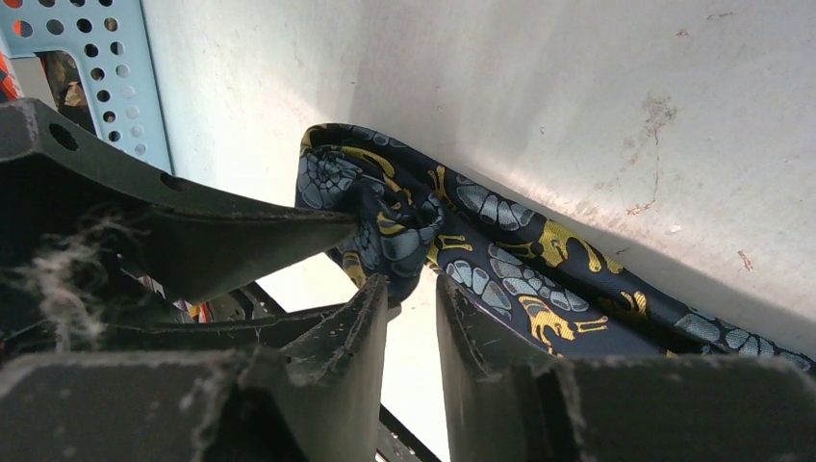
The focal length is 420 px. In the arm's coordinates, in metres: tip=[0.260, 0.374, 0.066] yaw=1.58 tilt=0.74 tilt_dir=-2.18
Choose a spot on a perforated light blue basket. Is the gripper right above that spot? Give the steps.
Perforated light blue basket: at (89, 28)
Spot straight below the gripper: (470, 234)
Error right in the picture ≈ -0.262 m
Error up in the picture ≈ 0.081 m
Picture right, in the arm's axes = (cos(yaw), sin(yaw)) = (cos(1.58), sin(1.58)) = (-0.009, 1.000)
Picture up, in the arm's axes = (-sin(yaw), cos(yaw)) = (-1.000, -0.009)
Move = error right × picture right + error up × picture up = -0.262 × (-0.009, 1.000) + 0.081 × (-1.000, -0.009) = (-0.079, -0.263) m
Target = tip + move = (0.260, 0.374) + (-0.079, -0.263) = (0.181, 0.111) m
Length of the move = √((-0.079)² + (-0.263)²) = 0.275 m
Lined up (within 0.02 m)? 0.275 ≥ 0.02, so no
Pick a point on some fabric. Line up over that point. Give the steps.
Fabric: at (553, 289)
Spot straight below the gripper: (470, 234)
Error right in the picture ≈ 0.039 m
Error up in the picture ≈ -0.013 m
Picture right, in the arm's axes = (cos(yaw), sin(yaw)) = (cos(1.58), sin(1.58)) = (-0.009, 1.000)
Picture up, in the arm's axes = (-sin(yaw), cos(yaw)) = (-1.000, -0.009)
Move = error right × picture right + error up × picture up = 0.039 × (-0.009, 1.000) + (-0.013) × (-1.000, -0.009) = (0.013, 0.039) m
Target = tip + move = (0.260, 0.374) + (0.013, 0.039) = (0.273, 0.413) m
Length of the move = √(0.013² + 0.039²) = 0.041 m
Lined up already (within 0.02 m)? 0.041 ≥ 0.02, so no
